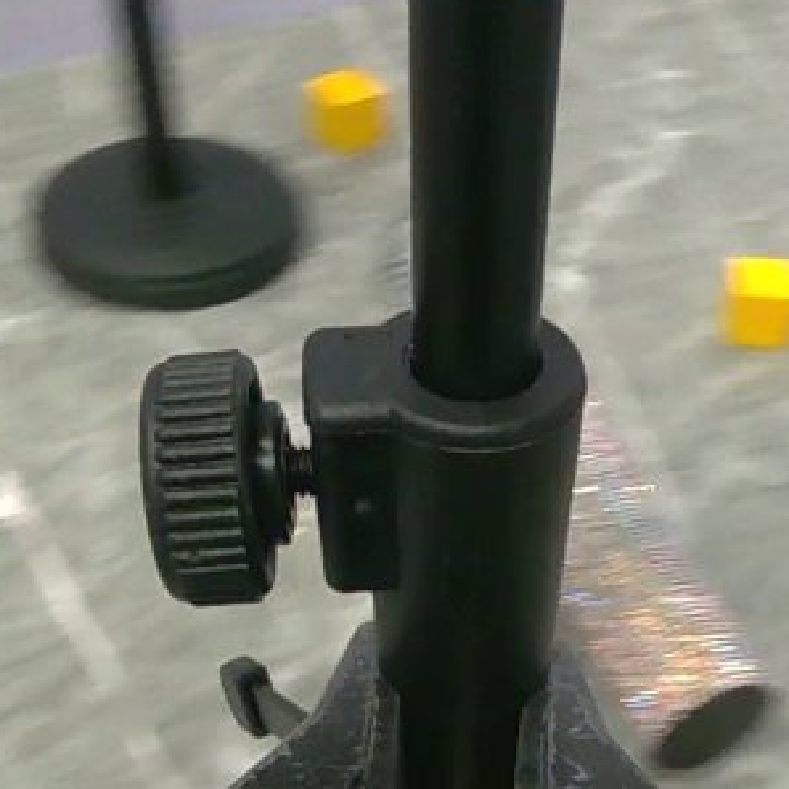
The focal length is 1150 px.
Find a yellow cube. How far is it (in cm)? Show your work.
Position in the image: (763, 281)
Edges: (763, 348), (768, 261)
Span in pixels = √((768 - 763)² + (348 - 261)²) = 87 px
Real span ≈ 3.4 cm
Depth = focal length · real span / span in pixels = 1150 · 3.4 / 87 = 44.9 cm
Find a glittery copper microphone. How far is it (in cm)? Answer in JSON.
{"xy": [655, 634], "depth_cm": 31.3}
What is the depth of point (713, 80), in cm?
61.6
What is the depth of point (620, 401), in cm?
42.5
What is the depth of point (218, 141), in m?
0.495
